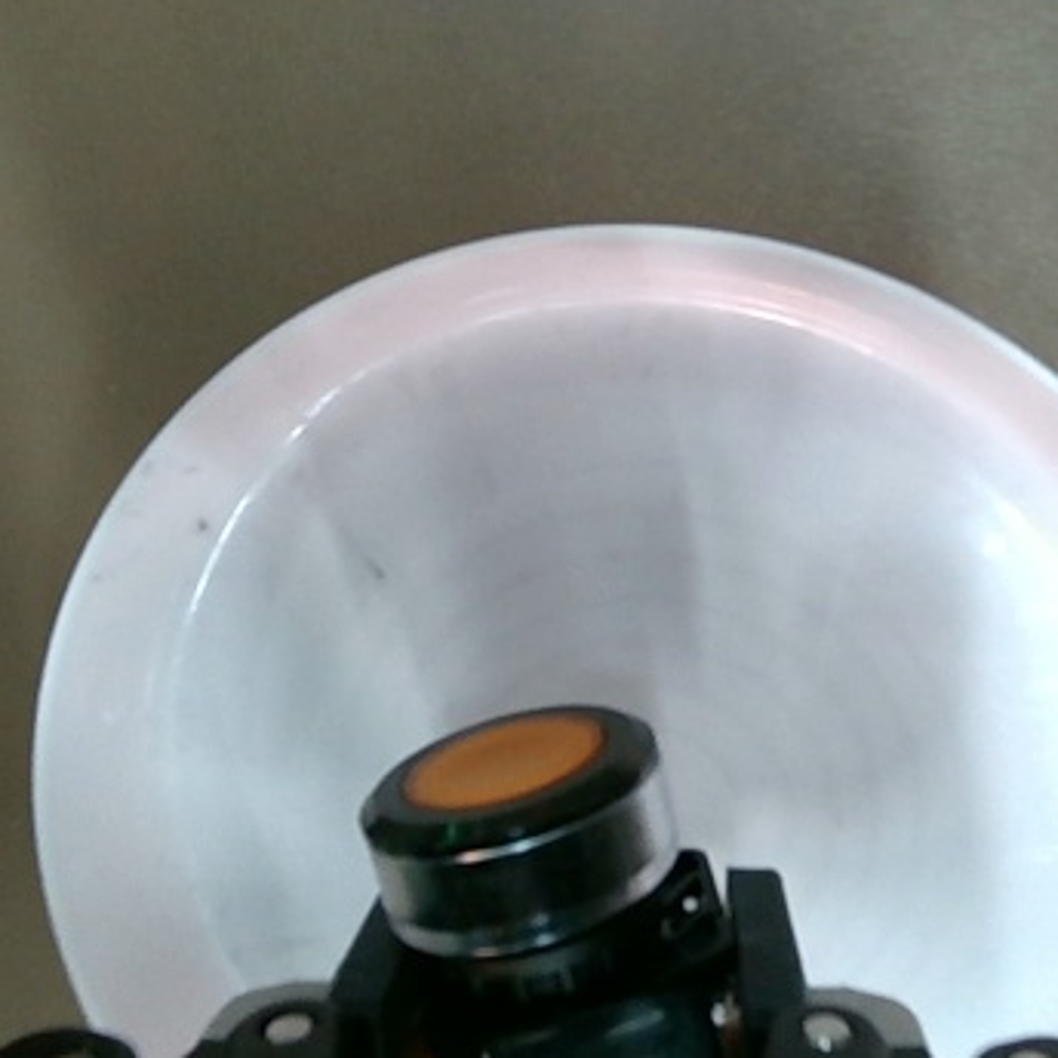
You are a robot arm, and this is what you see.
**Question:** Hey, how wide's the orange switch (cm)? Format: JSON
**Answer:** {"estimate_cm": 3.3}

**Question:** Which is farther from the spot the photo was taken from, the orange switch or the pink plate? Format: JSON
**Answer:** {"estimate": "pink plate"}

